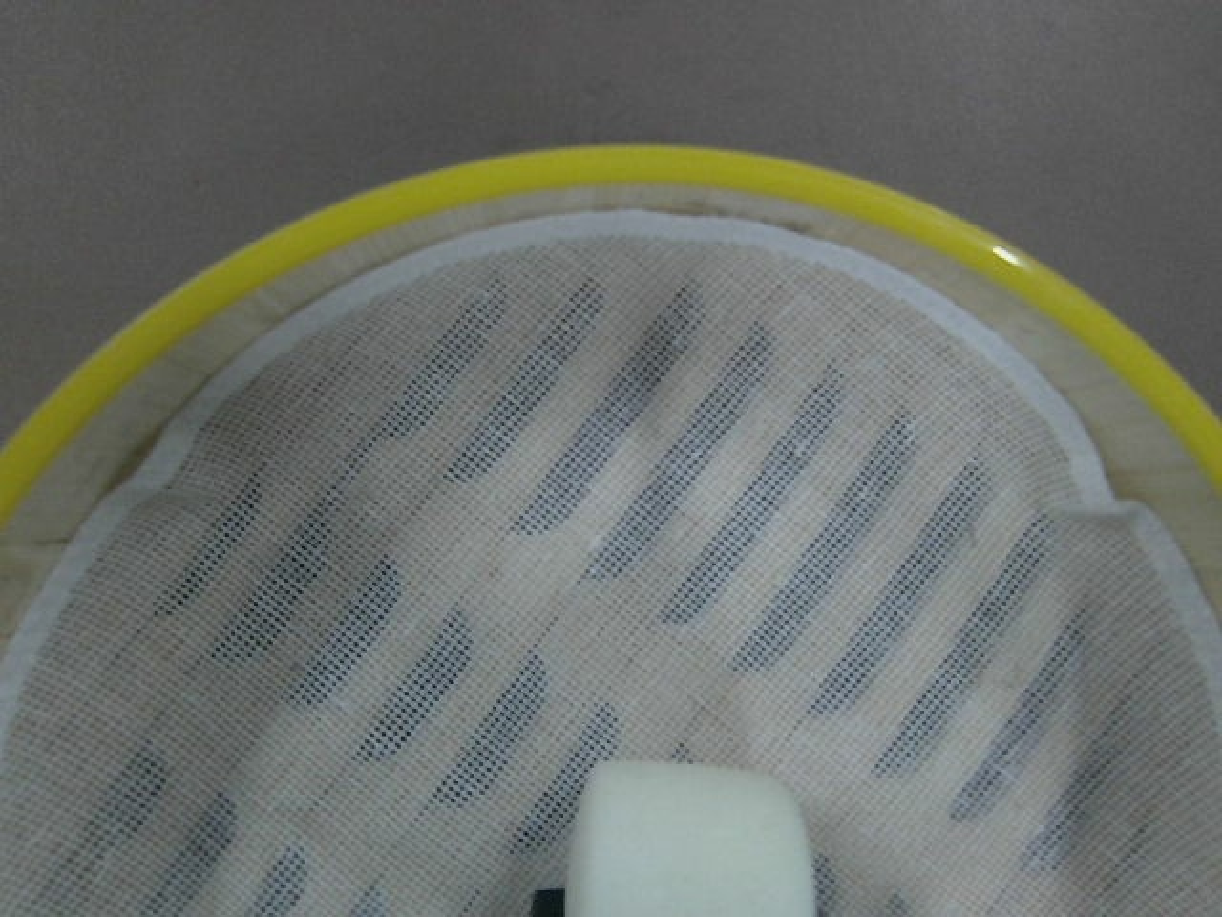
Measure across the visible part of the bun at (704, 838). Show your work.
True size ≈ 3.1 cm
Edges: (573, 838), (806, 838)
Size in the image = 806 - 573 = 233 px
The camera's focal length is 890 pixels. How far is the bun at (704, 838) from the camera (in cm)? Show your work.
Depth = focal length * true size / size in the image = 890 * 3.1 / 233 = 11.8 cm
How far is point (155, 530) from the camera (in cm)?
15.0
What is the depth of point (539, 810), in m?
0.16
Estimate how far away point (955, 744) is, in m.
0.16
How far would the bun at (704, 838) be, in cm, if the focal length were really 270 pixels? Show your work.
Depth = focal length * true size / size in the image = 270 * 3.1 / 233 = 3.6 cm
